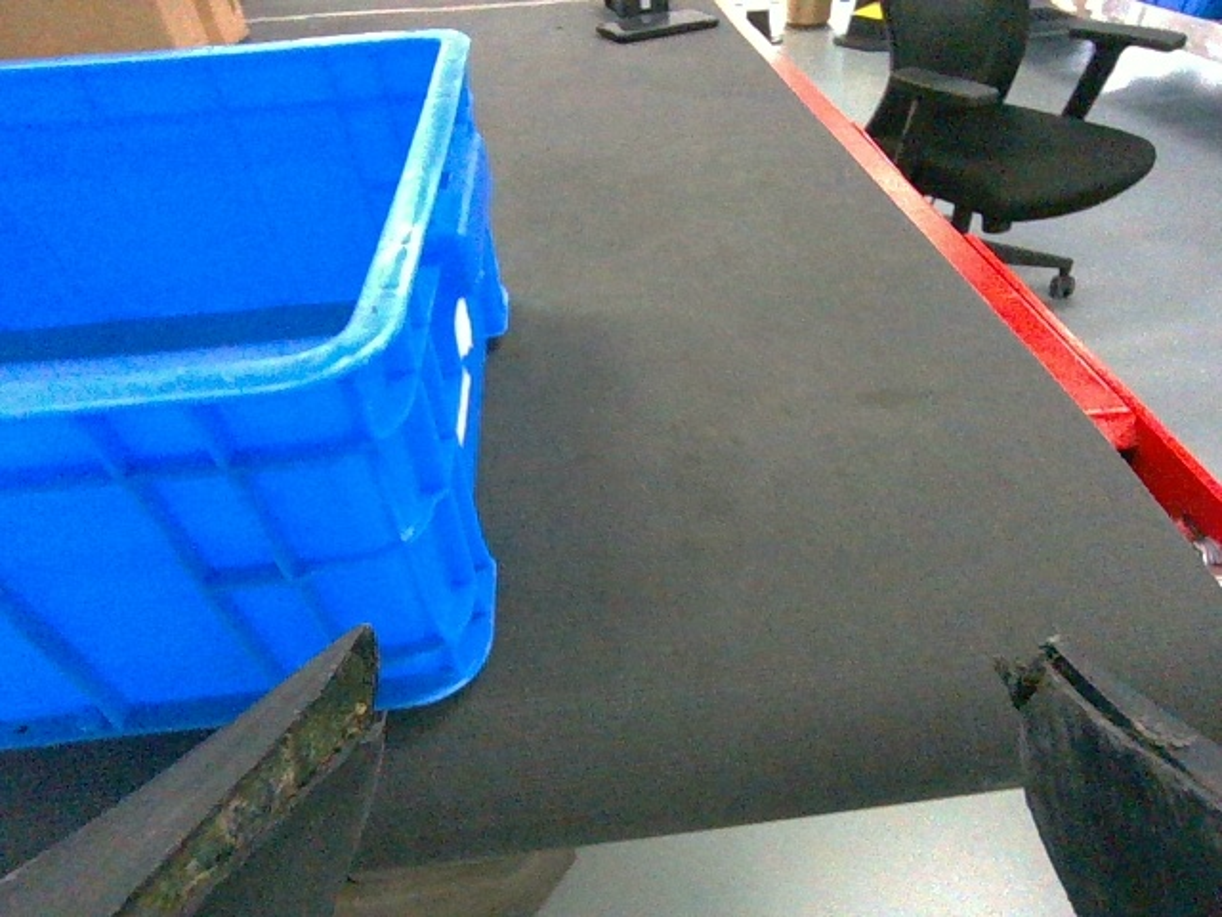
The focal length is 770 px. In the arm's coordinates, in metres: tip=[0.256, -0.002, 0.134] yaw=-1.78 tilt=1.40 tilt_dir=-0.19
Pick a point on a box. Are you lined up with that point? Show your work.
Box: at (230, 442)
Where the gripper would land if it went straight down: below the picture
Offset right in the picture ≈ -0.118 m
Offset up in the picture ≈ 0.095 m
Picture right, in the arm's axes = (cos(yaw), sin(yaw)) = (cos(-1.78), sin(-1.78)) = (-0.208, -0.978)
Picture up, in the arm's axes = (-sin(yaw), cos(yaw)) = (0.978, -0.208)
Move = offset right * picture right + offset up * picture up = -0.118 * (-0.208, -0.978) + 0.095 * (0.978, -0.208) = (0.117, 0.096) m
New position = tip + move = (0.256, -0.002) + (0.117, 0.096) = (0.373, 0.094) m
Length of the move = sqrt(0.117^2 + 0.096^2) = 0.151 m
Lined up (within 0.02 m)? 0.151 >= 0.02, so no
